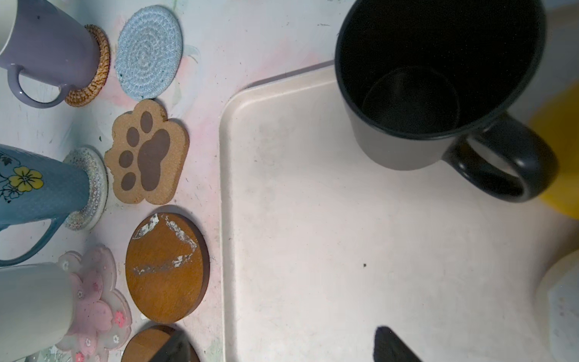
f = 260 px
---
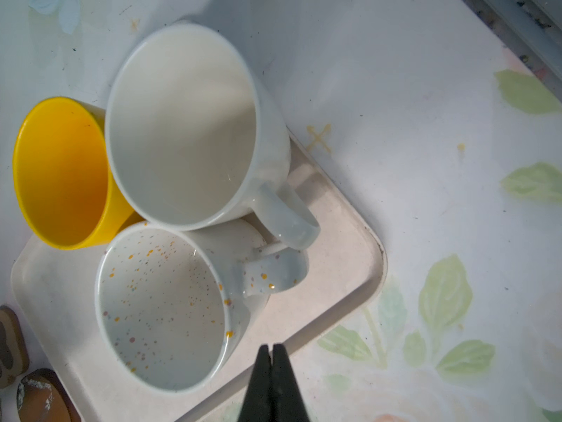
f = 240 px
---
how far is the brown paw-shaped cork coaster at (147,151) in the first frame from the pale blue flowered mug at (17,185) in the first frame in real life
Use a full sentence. Between the pale blue flowered mug at (17,185) in the first frame and the brown paw-shaped cork coaster at (147,151) in the first frame, the distance is 12.5 cm.
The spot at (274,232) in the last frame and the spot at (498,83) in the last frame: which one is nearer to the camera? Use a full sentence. When the spot at (274,232) in the last frame and the spot at (498,83) in the last frame are compared by distance to the camera, the closer is the spot at (274,232) in the last frame.
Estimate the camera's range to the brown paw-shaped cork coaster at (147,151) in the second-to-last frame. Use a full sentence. The range from the camera to the brown paw-shaped cork coaster at (147,151) in the second-to-last frame is 29.9 cm.
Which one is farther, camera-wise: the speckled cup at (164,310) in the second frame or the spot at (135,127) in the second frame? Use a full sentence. Between the speckled cup at (164,310) in the second frame and the spot at (135,127) in the second frame, the greater distance from the camera belongs to the speckled cup at (164,310) in the second frame.
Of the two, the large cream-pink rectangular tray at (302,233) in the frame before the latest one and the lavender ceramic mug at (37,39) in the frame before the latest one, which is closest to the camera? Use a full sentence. Depth-wise, of the large cream-pink rectangular tray at (302,233) in the frame before the latest one and the lavender ceramic mug at (37,39) in the frame before the latest one, the nearer is the large cream-pink rectangular tray.
